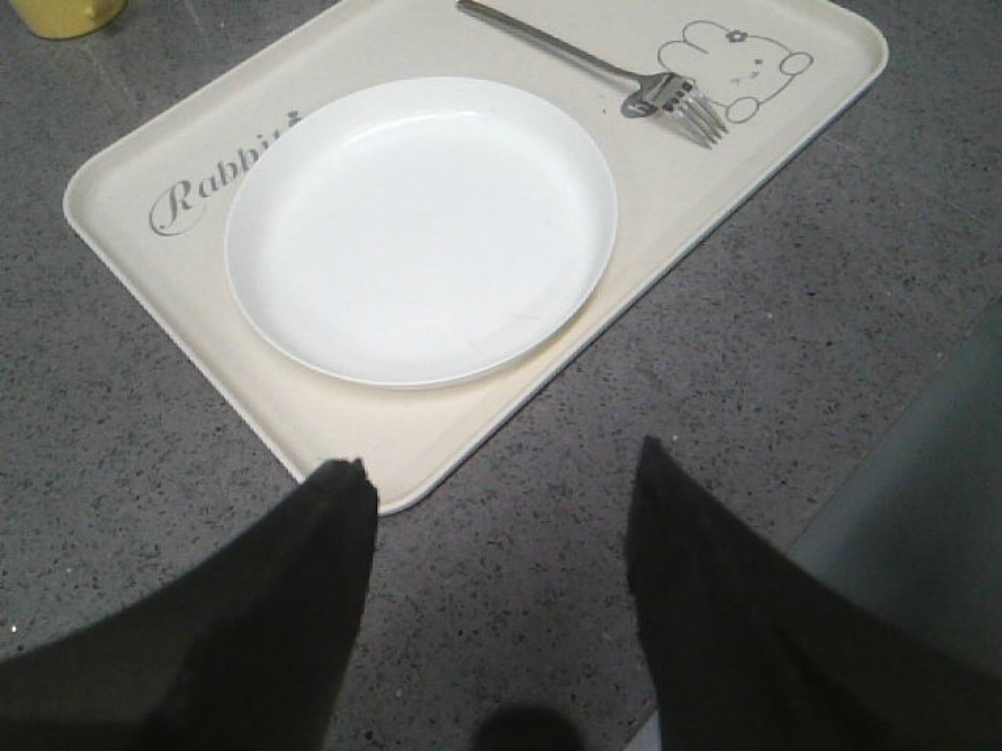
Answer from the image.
[request] Before I do anything, I need to know how wide the plate is. (Unit: cm) Answer in a sentence.
[reply] The plate has a width of 18.2 centimeters.
